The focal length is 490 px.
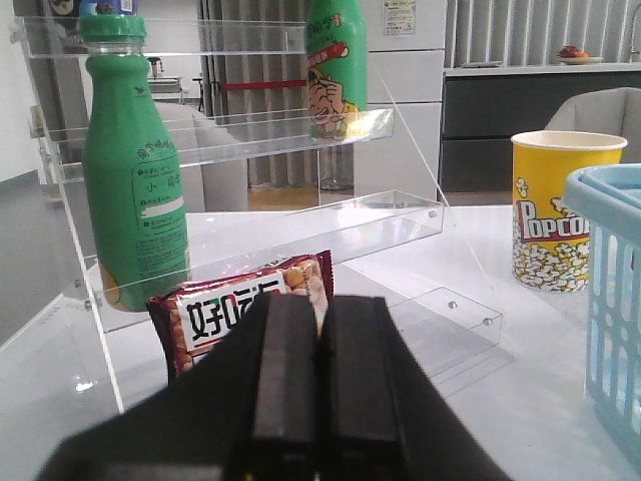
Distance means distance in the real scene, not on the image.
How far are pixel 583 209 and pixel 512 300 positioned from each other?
0.272m

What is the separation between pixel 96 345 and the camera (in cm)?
50.8

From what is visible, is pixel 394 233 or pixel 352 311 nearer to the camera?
pixel 352 311

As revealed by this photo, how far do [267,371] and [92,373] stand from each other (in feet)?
1.477

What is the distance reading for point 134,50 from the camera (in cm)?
33.1

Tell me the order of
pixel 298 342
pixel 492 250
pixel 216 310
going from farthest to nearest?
1. pixel 492 250
2. pixel 216 310
3. pixel 298 342

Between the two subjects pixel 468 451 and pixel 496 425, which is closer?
pixel 468 451

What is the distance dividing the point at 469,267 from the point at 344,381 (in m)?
0.628

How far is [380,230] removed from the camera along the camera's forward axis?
0.473 m

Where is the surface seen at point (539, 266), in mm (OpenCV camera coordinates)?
(260, 57, 589)

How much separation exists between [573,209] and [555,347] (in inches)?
7.89

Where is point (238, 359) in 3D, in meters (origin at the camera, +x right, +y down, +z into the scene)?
(-0.014, 0.024, 0.084)

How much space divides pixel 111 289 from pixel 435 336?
0.316m

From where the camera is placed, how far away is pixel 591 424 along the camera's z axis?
15.03 inches

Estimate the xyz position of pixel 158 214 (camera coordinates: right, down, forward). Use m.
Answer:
(-0.115, -0.002, 0.349)

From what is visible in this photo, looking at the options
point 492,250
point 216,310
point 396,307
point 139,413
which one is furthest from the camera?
point 492,250

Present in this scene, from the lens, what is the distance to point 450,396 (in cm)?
41.9

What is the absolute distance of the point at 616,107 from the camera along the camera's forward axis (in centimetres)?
160.9

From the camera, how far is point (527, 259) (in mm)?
599

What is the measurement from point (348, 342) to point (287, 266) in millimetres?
285

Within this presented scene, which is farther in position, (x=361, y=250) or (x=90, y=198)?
(x=361, y=250)

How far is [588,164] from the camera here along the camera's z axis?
525 millimetres

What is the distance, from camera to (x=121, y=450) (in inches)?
2.32
